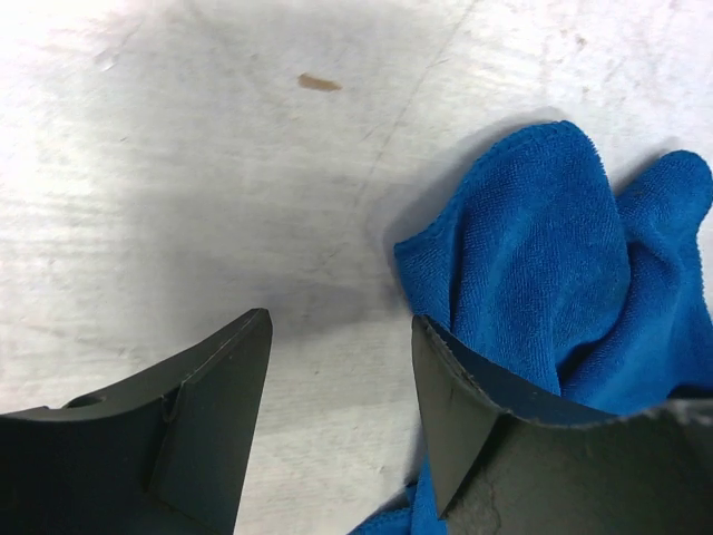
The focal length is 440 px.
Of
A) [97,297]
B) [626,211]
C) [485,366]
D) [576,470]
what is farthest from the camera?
[626,211]

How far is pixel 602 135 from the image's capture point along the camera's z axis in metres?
0.164

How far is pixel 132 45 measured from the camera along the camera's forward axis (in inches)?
4.26

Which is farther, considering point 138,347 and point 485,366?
point 138,347

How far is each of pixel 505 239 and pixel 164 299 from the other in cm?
11.6

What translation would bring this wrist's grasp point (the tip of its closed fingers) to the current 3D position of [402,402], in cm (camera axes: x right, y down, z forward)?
(2.6, 4.0, 4.3)

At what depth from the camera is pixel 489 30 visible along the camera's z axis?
13.4 cm

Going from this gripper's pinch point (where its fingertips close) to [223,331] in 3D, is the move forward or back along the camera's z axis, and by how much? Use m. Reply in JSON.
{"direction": "back", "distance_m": 0.029}

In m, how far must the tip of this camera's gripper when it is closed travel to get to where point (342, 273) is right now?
0.018

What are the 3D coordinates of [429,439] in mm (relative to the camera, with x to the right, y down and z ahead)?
(20, 45, 117)

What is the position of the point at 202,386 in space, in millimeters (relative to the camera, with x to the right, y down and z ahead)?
(-31, 23, 88)

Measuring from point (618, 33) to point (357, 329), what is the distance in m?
0.137

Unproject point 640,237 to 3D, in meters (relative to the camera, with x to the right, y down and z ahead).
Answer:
(0.113, -0.014, 0.171)

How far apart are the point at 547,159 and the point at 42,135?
5.88 inches

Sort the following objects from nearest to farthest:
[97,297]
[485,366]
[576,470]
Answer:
[576,470], [485,366], [97,297]

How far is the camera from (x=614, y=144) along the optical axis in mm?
167

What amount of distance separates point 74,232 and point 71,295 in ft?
0.067

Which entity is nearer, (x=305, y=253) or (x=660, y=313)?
(x=305, y=253)

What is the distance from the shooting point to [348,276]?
15.6 cm

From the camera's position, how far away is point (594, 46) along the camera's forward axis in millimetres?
147

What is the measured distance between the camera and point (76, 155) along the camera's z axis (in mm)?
115

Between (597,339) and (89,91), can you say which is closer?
(89,91)

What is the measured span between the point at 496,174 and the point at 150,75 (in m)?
0.108

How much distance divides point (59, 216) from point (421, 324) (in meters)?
0.107

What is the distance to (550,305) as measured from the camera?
0.164 metres

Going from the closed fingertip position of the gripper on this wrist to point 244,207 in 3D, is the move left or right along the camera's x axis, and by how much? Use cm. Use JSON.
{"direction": "left", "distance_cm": 2.9}

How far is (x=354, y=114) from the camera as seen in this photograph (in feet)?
0.434
